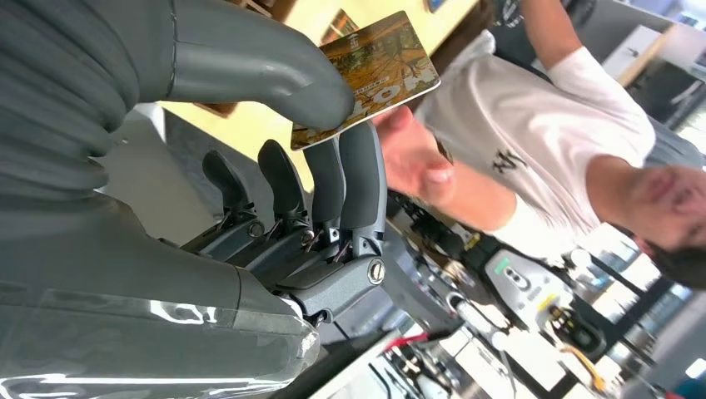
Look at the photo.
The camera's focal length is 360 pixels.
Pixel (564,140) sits 651 millimetres from the camera.
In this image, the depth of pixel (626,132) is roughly 642 millimetres.
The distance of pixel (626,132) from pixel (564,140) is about 110 millimetres.
